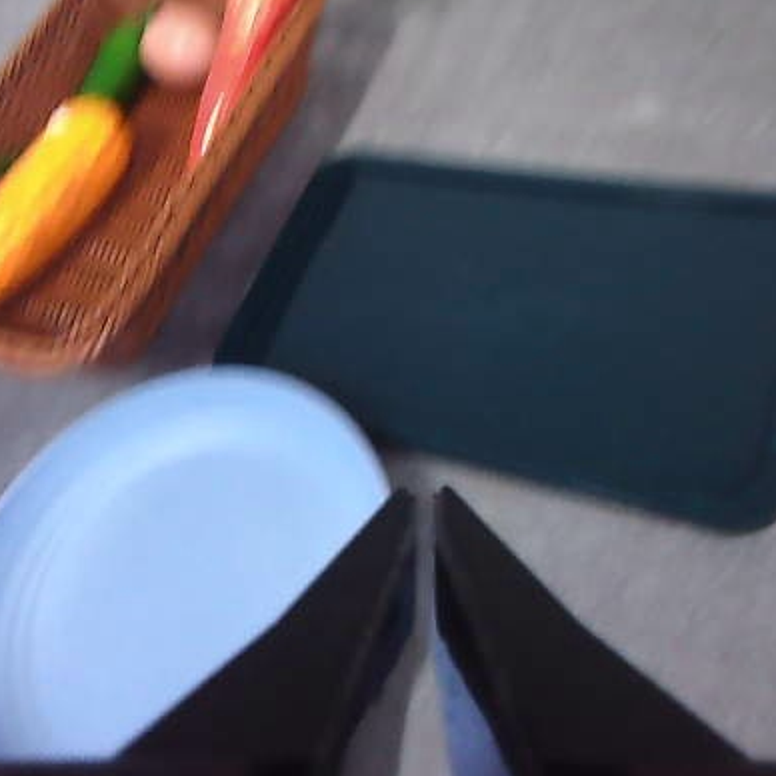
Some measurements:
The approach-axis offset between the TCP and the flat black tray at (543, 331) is 26.8 cm.
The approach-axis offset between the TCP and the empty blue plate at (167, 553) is 22.5 cm.
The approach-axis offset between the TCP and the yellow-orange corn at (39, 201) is 37.3 cm.
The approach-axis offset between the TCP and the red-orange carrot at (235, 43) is 41.2 cm.
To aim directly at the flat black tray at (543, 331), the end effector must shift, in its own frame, down.
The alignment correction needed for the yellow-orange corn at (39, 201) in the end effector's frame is 20.7 cm to the left and 5.7 cm down.
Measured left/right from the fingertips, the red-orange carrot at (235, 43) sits 10.2 cm to the left.
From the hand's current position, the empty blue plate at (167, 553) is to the left.
